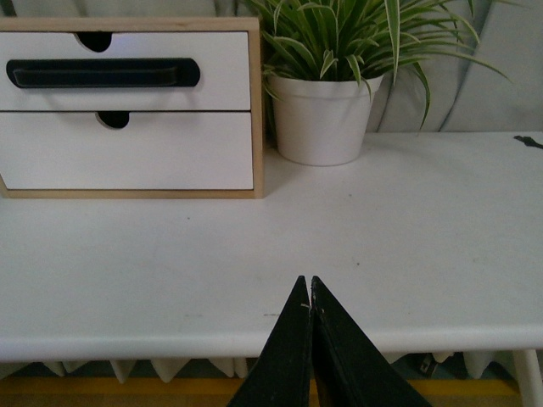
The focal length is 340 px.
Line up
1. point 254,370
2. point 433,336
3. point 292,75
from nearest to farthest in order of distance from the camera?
point 254,370 < point 433,336 < point 292,75

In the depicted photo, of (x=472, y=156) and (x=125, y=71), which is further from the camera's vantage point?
(x=472, y=156)

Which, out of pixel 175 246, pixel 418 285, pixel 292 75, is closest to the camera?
pixel 418 285

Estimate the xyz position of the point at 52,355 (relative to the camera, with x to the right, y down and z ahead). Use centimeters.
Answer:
(-17.4, 11.7, 26.4)

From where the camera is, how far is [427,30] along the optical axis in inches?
20.43

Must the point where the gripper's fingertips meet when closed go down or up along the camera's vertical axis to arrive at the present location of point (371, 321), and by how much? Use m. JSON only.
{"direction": "down", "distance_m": 0.072}

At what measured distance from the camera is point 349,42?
44.9cm

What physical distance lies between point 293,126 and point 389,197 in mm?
177

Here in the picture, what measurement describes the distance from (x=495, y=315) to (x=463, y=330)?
0.037 meters

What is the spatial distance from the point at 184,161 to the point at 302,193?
0.534 ft

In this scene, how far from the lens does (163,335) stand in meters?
0.269

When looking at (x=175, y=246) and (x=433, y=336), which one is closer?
(x=433, y=336)

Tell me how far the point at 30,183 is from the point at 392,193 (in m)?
0.486

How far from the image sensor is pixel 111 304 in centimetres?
29.7

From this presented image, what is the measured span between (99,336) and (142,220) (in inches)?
6.66

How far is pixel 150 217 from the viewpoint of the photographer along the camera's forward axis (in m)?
0.415

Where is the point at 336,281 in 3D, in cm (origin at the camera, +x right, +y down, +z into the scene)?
(6.1, 7.0, 32.0)

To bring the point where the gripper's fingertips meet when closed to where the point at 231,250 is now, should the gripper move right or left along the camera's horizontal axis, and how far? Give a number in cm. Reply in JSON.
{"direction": "left", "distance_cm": 5.1}

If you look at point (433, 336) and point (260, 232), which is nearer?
point (433, 336)

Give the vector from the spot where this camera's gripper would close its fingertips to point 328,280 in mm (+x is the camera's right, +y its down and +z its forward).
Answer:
(46, 47, 221)

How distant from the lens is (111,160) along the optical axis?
0.420m

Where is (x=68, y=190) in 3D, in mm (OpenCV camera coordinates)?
(-271, -23, 447)

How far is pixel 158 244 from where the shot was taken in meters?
0.371

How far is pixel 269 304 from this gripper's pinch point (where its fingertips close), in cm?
20.5

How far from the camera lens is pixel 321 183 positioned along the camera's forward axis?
0.493m

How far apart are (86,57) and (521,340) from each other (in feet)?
1.590

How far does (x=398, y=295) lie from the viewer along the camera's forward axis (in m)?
0.303
